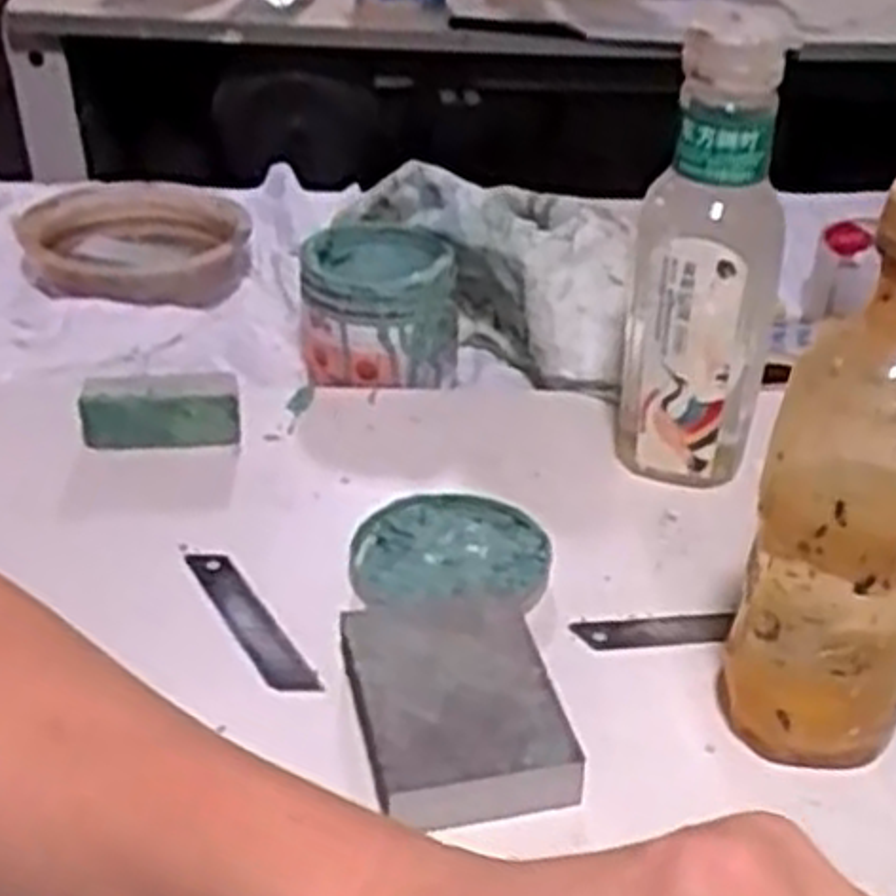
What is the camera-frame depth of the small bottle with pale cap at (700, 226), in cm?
56.6
